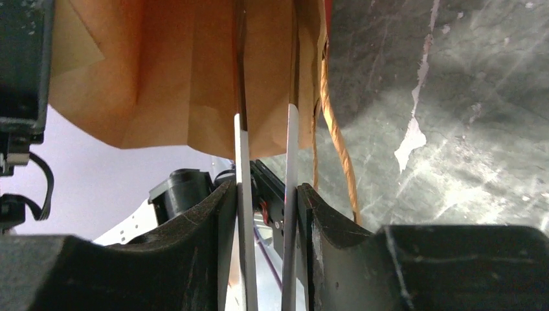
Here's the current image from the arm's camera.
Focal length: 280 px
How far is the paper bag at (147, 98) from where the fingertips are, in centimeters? 13.0
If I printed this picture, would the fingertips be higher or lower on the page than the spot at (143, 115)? lower
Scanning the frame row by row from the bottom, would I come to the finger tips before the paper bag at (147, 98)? yes
